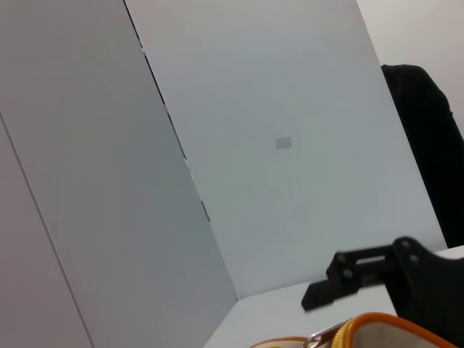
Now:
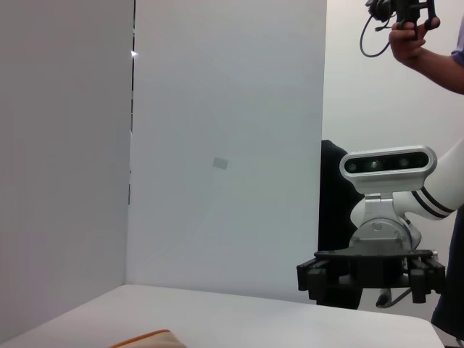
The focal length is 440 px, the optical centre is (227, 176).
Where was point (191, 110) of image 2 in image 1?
[229, 102]
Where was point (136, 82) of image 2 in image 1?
[164, 98]
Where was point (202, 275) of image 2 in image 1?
[311, 263]
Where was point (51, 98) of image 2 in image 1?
[94, 153]
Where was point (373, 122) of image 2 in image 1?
[410, 30]
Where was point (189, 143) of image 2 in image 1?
[241, 136]
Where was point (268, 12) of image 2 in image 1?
out of view
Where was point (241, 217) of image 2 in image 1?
[327, 189]
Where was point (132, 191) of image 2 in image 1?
[206, 207]
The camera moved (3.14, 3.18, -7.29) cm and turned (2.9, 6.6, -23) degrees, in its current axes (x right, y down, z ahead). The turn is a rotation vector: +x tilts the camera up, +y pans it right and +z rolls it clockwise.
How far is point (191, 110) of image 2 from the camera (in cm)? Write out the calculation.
In image 1: (229, 102)
Lens distortion: small
Corrected for the turn = (229, 102) rotated by (-2.9, -6.6, 23) degrees = (204, 121)
Shift in x = 204 − 191 = 13 px
Pixels from centre = 204 − 227 = -23 px
Depth = (focal length × move right − pixels from centre × move ahead) / shift = (440 × 3.14 − (-23) × (-7.29)) / 13 = (1381.6 − 167.67) / 13 = 1213.93 / 13 = 93.4 cm
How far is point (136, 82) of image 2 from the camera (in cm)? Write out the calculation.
In image 1: (164, 98)
Lens distortion: small
Corrected for the turn = (164, 98) rotated by (-2.9, -6.6, 23) degrees = (145, 90)
Shift in x = 145 − 136 = 9 px, too small to triangulate
Estimated depth ≈ 95.9 cm
